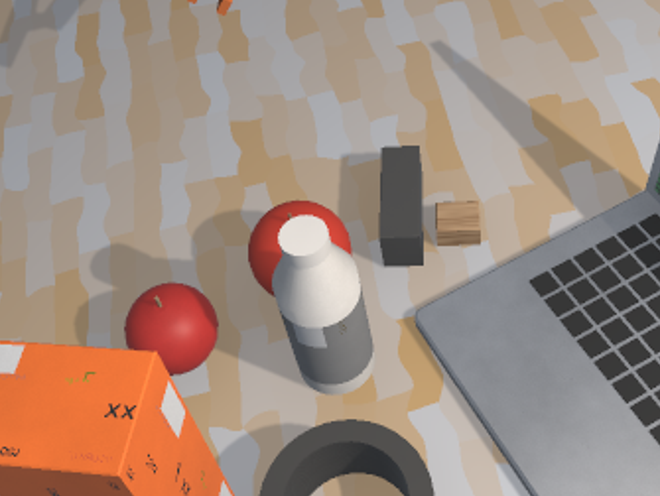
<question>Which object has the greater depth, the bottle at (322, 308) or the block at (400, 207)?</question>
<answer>The block.</answer>
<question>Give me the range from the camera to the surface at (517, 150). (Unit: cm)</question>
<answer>80.3 centimeters.</answer>
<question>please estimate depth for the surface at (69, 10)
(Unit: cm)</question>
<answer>98.7 centimeters.</answer>
